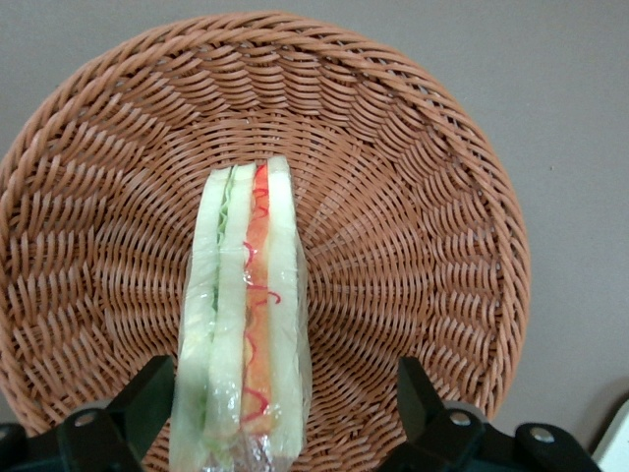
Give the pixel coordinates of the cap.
Cap not visible
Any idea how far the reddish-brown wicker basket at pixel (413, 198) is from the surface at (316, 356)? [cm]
12.0
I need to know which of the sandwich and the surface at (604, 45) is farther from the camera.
surface at (604, 45)
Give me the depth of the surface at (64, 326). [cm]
22.8
